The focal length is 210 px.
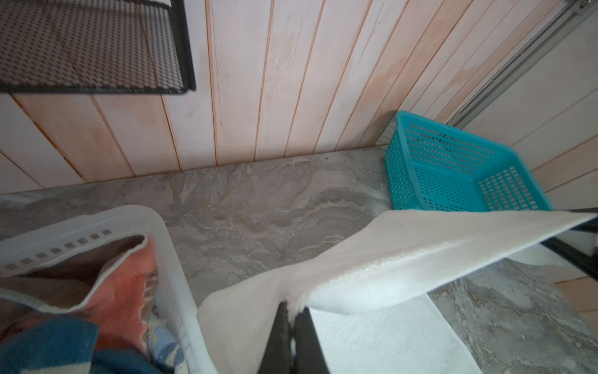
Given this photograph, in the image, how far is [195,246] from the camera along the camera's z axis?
0.330 m

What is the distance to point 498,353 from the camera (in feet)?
1.203

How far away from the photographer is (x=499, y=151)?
52.9cm

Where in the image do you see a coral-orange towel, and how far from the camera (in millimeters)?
(123, 285), 234 millimeters

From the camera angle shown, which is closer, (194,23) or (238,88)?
(194,23)

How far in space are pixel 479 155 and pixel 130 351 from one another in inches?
30.73

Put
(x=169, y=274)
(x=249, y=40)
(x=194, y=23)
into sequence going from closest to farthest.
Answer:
(x=169, y=274)
(x=194, y=23)
(x=249, y=40)

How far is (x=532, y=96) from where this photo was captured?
51.2 centimetres

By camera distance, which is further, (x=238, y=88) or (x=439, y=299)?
(x=439, y=299)

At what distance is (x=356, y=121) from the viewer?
47.9 cm

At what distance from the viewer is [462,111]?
0.618m

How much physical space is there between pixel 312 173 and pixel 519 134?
56.3cm

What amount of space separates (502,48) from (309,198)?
544 mm

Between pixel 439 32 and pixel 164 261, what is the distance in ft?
1.777

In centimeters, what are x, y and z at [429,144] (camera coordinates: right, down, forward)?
(34.8, -11.3, 52.9)

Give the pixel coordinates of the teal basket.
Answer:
[398, 162]

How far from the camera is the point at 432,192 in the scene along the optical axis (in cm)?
52.9

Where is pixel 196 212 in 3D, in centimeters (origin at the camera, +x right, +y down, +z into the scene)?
(-16.4, 3.1, 35.6)

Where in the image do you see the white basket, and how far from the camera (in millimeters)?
[175,259], 219 millimeters

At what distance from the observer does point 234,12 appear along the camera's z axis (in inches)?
9.52
